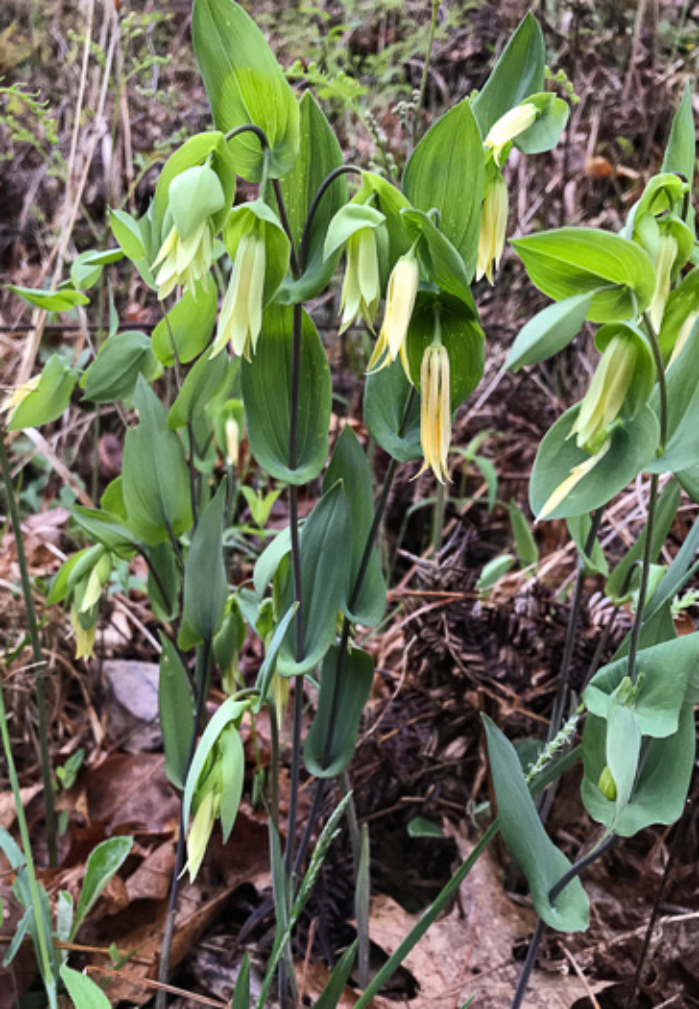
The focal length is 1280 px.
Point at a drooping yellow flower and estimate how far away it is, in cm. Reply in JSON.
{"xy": [434, 410], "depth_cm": 25.4}
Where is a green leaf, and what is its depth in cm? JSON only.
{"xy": [532, 840], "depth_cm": 26.6}
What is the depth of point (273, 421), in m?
0.287
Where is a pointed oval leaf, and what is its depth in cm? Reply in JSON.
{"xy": [277, 398], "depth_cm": 28.7}
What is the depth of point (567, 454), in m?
0.248
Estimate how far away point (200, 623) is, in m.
0.314
